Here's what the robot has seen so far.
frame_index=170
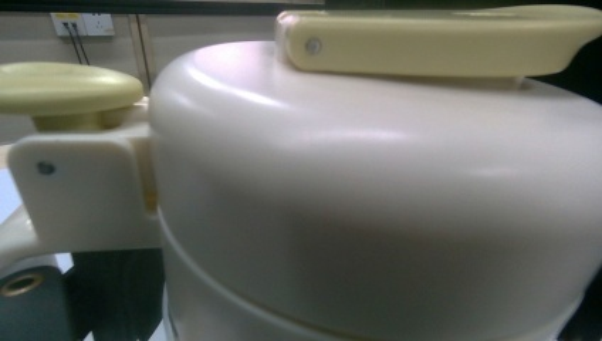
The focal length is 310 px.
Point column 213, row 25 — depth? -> approx. 51.9 inches
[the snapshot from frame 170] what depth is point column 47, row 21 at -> approx. 39.7 inches
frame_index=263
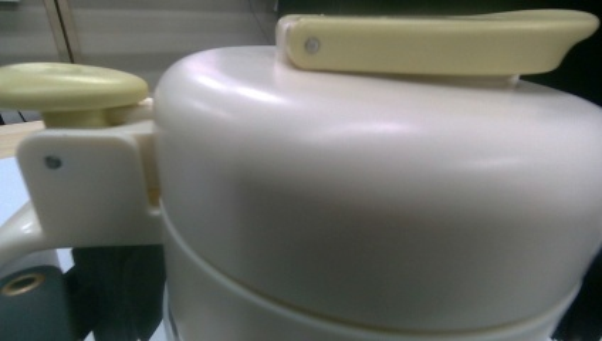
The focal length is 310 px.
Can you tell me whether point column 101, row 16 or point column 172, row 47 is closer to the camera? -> point column 101, row 16
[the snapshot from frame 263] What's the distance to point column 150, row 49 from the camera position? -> approx. 48.1 inches
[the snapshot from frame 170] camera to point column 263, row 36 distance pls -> approx. 56.7 inches
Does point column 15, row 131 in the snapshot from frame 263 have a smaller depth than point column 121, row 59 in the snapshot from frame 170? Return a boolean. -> true
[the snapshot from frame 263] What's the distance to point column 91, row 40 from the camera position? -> approx. 43.5 inches
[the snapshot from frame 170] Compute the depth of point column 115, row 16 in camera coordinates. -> approx. 43.9 inches
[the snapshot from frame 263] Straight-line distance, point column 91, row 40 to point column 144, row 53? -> approx. 6.9 inches
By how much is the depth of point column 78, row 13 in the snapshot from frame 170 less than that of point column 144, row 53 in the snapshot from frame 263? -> 7.2 inches
